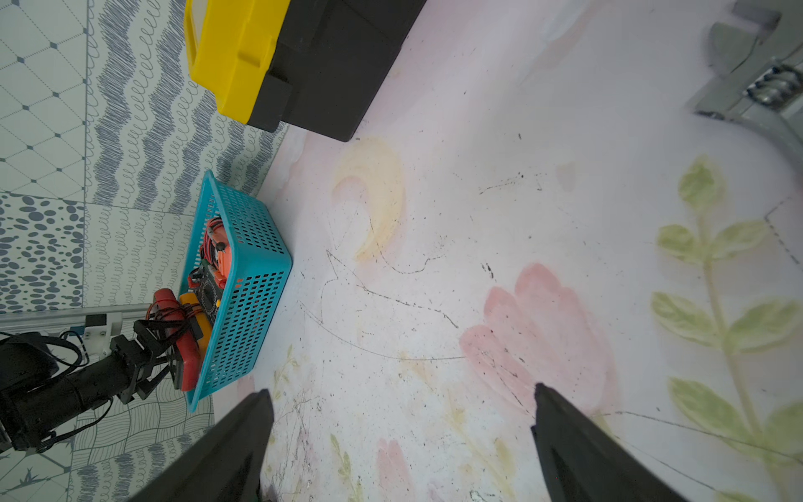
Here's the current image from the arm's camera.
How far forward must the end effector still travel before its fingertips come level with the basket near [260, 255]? Approximately 31.5 centimetres
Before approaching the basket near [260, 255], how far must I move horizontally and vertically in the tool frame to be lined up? Left by 21.2 centimetres; down by 11.7 centimetres
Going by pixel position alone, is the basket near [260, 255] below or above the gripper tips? Above
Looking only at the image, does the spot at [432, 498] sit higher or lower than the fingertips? Lower
